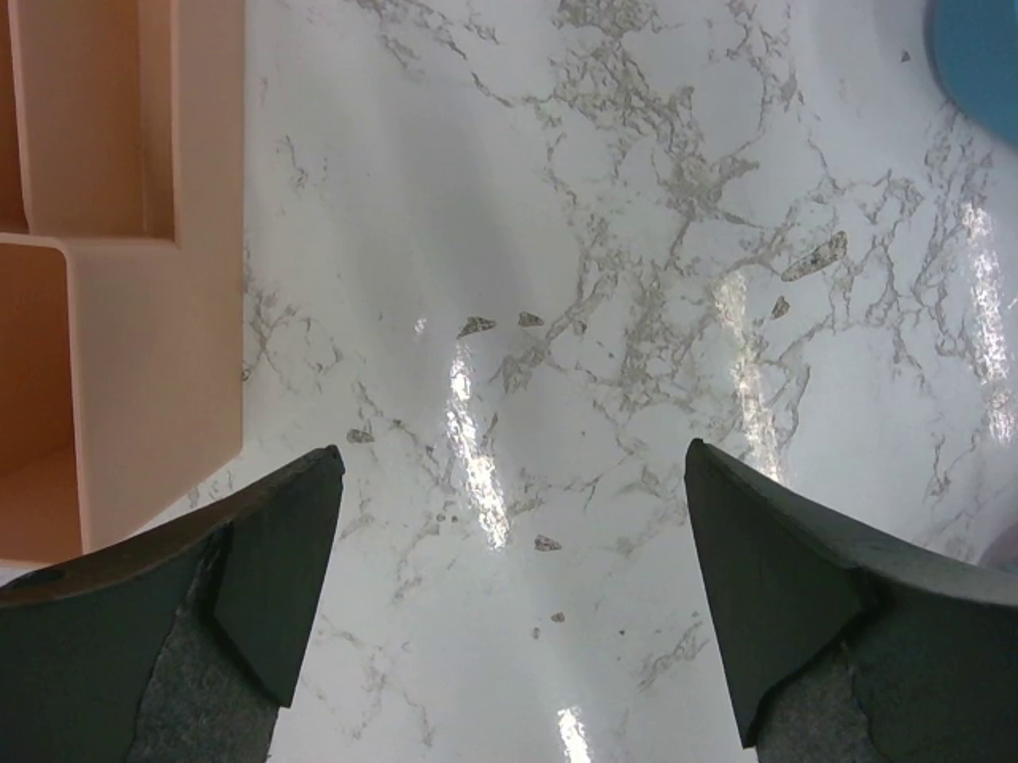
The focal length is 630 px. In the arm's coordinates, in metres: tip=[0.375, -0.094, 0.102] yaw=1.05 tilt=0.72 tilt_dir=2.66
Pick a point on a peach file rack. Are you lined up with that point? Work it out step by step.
Peach file rack: pixel (121, 91)
Spot straight below the gripper: (522, 394)
Gap right in the image ~ -0.126 m
Gap up in the image ~ 0.103 m
Image right, in the arm's axes = (cos(yaw), sin(yaw)) = (cos(1.05), sin(1.05)) = (0.498, 0.867)
Image up, in the arm's axes = (-sin(yaw), cos(yaw)) = (-0.867, 0.498)
Move = gap right * image right + gap up * image up = -0.126 * (0.498, 0.867) + 0.103 * (-0.867, 0.498) = (-0.152, -0.058) m
Target = tip + move = (0.375, -0.094) + (-0.152, -0.058) = (0.223, -0.152) m
Distance to move = sqrt((-0.152)**2 + (-0.058)**2) = 0.163 m
Lined up (within 0.02 m)? 0.163 >= 0.02, so no
